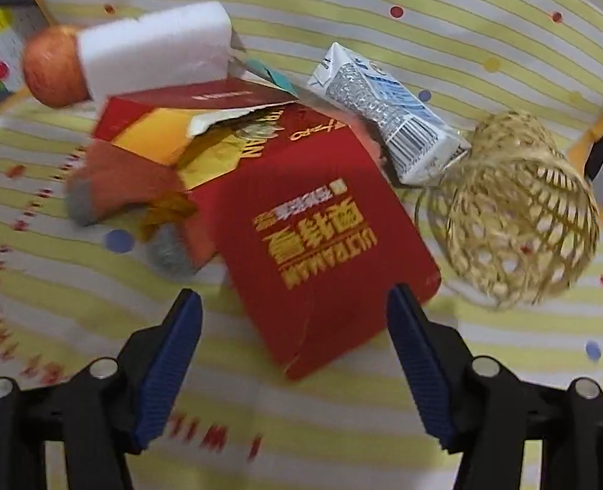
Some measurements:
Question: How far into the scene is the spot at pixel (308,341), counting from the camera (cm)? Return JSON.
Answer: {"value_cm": 14.1}

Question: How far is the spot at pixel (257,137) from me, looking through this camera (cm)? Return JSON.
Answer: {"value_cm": 16.9}

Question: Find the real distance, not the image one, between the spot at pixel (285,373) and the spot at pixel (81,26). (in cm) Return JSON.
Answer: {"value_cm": 31.8}

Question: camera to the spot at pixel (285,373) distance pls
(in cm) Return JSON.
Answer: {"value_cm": 13.8}

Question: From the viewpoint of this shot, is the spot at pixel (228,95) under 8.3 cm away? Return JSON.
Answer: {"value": false}

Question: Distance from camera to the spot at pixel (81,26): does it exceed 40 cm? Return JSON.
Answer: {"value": false}

